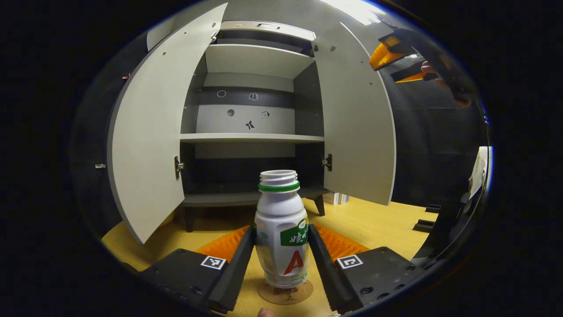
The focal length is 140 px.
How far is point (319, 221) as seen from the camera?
46.4 centimetres

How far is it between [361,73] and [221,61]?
60.4 centimetres

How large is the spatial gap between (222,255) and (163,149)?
0.27 m

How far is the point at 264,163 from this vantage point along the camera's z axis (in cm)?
66.6

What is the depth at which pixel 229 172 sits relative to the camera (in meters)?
0.61

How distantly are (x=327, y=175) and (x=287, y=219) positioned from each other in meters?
0.39

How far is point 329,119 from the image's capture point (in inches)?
17.52

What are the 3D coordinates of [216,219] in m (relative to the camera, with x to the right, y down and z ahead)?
(-0.256, 0.270, 0.473)

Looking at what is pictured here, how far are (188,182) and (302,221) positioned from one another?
1.566 feet

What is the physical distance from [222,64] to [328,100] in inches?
21.70

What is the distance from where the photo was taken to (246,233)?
0.382 feet

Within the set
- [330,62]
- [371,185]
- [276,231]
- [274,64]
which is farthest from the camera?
[274,64]

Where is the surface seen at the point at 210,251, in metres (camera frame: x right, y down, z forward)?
(-0.055, 0.081, 0.077)

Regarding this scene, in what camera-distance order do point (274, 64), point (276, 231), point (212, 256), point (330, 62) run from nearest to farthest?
1. point (212, 256)
2. point (276, 231)
3. point (330, 62)
4. point (274, 64)

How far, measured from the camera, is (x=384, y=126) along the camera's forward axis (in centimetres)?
25.9

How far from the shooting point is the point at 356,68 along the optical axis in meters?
0.29

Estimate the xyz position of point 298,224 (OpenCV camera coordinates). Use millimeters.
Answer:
(16, 64, 111)

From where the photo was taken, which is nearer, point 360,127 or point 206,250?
point 206,250

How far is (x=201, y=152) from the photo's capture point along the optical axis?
0.56 m

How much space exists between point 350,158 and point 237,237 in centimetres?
36.8

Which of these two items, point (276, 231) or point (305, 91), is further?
point (305, 91)

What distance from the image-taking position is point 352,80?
12.47 inches
